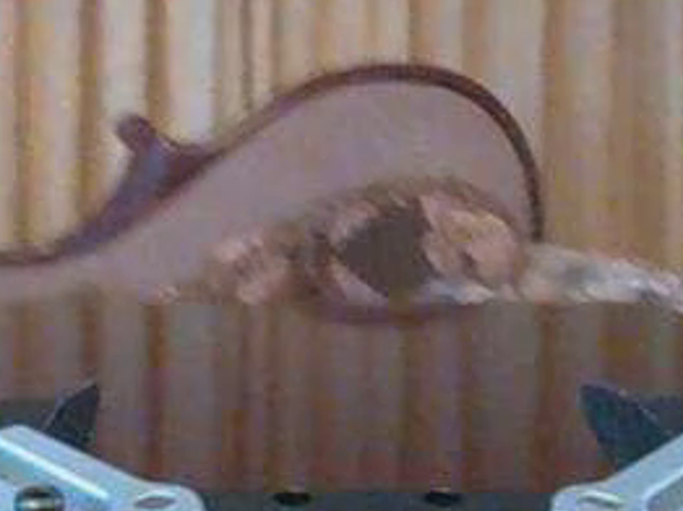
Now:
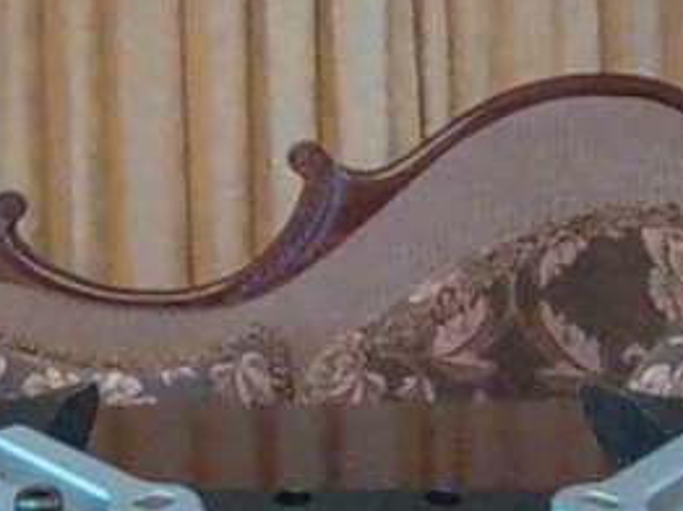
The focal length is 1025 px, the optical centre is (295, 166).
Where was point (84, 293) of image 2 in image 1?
out of view
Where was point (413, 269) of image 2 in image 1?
[225, 232]
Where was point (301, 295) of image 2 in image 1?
[123, 255]
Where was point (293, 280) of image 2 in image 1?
[116, 241]
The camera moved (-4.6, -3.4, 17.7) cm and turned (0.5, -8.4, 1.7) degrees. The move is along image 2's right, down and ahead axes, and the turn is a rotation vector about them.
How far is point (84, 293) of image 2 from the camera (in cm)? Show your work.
In image 1: out of view, so can't triangulate
Depth ≈ 188.5 cm
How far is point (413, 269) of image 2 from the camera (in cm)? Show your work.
In image 1: (225, 232)
Lens distortion: small
Corrected for the turn = (225, 232) rotated by (-0.5, 8.4, -1.7) degrees = (378, 241)
Disparity in x = 378 - 413 = -35 px
Pixels from centre = 378 - 295 = 83 px
Depth = (focal length × move right - pixels from centre × move ahead) / disparity = (1025 × (-4.6) - 83 × 17.7) / (-35) = (-4715 - 1469.1) / (-35) = -6184.1 / (-35) = 176.7 cm
